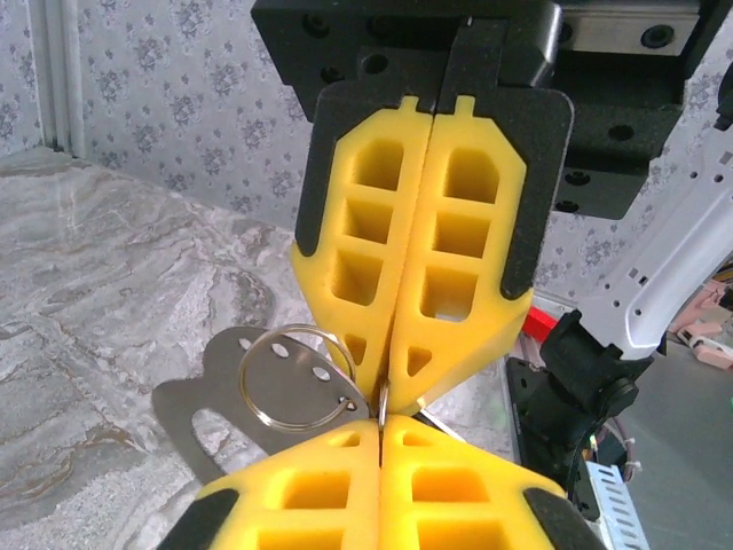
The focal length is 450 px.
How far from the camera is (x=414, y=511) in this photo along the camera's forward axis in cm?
5.9

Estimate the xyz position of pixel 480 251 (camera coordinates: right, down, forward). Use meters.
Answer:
(0.023, -0.005, 0.095)

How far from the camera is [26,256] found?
478 millimetres

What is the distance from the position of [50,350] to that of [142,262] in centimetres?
15.3

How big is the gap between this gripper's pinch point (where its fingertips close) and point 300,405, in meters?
0.019

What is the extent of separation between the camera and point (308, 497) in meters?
0.073

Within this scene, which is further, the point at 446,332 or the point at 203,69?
the point at 203,69

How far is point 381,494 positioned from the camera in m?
0.063

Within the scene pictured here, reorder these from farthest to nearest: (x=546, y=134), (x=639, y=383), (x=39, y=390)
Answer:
(x=639, y=383)
(x=39, y=390)
(x=546, y=134)

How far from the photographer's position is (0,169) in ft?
1.955

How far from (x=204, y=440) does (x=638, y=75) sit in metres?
0.381

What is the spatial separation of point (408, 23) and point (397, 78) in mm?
13

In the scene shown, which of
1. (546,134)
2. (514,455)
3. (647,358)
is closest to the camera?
(546,134)

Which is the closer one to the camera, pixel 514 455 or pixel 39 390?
pixel 39 390

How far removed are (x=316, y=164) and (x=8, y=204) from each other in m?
0.617

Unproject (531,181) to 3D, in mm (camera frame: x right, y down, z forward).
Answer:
(30, -18, 85)

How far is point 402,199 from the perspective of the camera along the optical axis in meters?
0.092

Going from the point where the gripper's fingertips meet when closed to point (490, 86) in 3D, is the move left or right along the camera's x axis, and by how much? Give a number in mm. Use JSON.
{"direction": "right", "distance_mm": 22}

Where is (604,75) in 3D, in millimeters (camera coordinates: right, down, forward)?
(55, -48, 106)

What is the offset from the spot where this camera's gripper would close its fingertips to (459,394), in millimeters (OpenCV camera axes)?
(97, 99, 412)

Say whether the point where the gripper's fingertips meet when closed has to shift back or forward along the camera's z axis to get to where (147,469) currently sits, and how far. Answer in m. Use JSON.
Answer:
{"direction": "forward", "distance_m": 0.245}

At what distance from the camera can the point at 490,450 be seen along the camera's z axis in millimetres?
454

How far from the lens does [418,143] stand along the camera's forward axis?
92 mm

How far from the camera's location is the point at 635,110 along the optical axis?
104 mm

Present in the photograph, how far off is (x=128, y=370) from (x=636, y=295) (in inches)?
17.74

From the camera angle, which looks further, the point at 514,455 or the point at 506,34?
the point at 514,455
